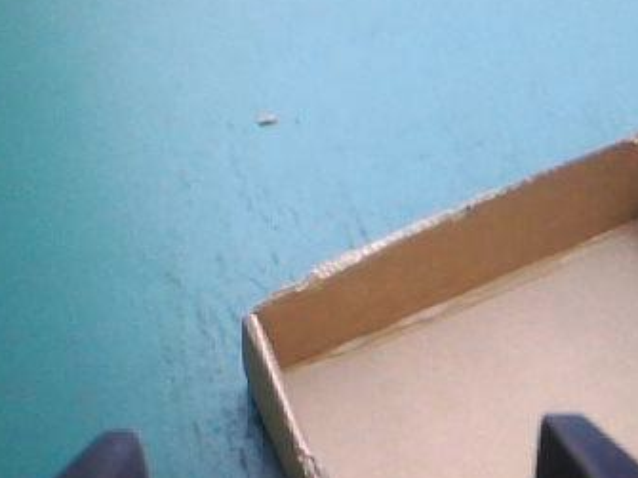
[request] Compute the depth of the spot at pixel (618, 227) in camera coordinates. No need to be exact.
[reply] around 49 centimetres
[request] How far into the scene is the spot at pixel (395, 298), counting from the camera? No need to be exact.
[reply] around 42 centimetres
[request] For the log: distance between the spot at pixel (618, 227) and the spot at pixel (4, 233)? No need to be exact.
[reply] around 31 centimetres
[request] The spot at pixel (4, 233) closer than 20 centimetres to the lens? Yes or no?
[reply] no
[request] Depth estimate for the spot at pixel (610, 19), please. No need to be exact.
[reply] around 55 centimetres
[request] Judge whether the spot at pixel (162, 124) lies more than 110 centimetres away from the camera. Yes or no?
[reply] no
